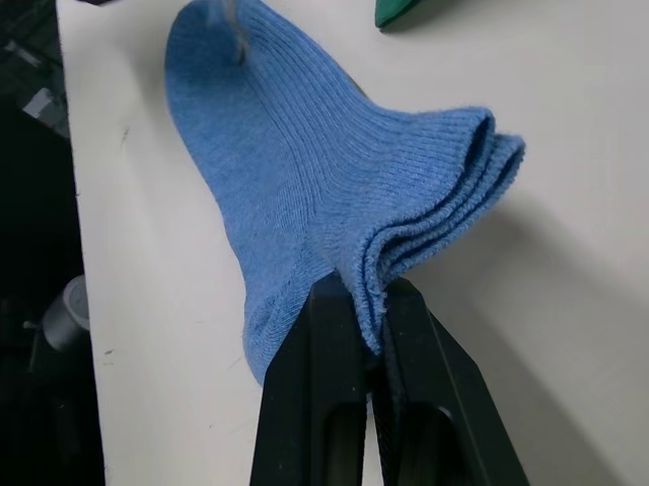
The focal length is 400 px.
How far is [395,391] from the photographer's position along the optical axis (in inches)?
2.41

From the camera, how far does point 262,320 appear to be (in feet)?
0.408

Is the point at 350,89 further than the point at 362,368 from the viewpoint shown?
Yes

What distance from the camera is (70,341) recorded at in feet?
1.146

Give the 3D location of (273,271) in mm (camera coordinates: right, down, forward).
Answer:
(-17, 10, 134)

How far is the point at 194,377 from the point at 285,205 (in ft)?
0.259

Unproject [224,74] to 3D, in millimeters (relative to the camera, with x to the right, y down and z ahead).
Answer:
(-49, -84, 195)

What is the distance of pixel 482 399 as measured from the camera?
60mm

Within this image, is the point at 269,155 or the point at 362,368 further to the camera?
the point at 269,155

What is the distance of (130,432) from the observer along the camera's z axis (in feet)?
0.537

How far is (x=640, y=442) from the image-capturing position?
9.9 centimetres

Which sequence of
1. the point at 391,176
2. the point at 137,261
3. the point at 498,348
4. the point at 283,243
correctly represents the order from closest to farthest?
the point at 391,176 → the point at 498,348 → the point at 283,243 → the point at 137,261

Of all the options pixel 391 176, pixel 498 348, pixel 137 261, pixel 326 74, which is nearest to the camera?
pixel 391 176

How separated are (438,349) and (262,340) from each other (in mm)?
69

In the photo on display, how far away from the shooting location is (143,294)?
0.611 ft

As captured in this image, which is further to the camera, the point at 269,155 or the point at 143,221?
the point at 143,221

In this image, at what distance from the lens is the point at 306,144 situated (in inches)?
5.96

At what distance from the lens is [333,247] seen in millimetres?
99

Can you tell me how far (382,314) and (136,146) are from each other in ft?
0.691

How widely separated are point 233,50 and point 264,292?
5.14 inches

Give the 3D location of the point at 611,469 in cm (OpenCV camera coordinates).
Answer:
(7.3, 5.7, 9.9)

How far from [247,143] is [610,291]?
143mm

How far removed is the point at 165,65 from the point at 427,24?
14.1 centimetres
